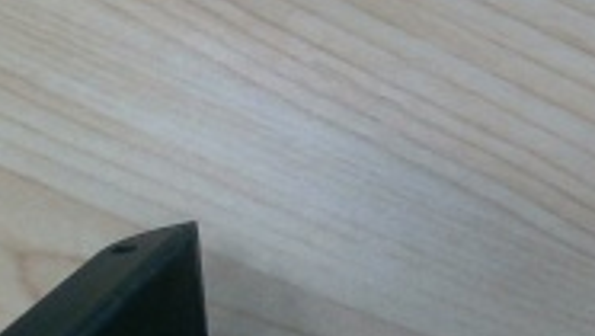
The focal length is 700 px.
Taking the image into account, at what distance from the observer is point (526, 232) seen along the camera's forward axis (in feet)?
0.35

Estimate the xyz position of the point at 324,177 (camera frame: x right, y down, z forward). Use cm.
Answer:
(0.5, 0.2, 11.7)

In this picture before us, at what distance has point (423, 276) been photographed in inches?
4.09

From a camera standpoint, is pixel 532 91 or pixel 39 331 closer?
pixel 39 331

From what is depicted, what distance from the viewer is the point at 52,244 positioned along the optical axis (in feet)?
0.38

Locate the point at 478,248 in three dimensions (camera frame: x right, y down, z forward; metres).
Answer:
(0.028, 0.012, 0.105)

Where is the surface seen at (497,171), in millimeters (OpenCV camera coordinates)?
(33, 0, 113)

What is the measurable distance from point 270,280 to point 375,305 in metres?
0.02

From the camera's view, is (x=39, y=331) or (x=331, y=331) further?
(x=331, y=331)

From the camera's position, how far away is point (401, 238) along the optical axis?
0.355ft

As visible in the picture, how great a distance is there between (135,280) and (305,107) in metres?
0.06

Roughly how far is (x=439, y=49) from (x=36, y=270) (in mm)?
78

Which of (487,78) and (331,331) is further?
(487,78)

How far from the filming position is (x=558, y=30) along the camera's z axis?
0.13 meters

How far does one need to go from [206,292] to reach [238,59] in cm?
4.7

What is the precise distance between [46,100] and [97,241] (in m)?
0.03

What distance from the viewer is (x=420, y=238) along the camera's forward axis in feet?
0.35

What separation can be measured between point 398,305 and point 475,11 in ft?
0.20

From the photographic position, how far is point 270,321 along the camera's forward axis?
104mm

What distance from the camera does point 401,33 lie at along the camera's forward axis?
13.2cm

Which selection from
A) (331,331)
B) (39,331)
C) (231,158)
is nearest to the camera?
(39,331)

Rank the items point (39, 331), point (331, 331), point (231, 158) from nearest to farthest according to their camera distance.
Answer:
1. point (39, 331)
2. point (331, 331)
3. point (231, 158)

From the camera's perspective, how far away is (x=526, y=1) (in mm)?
132
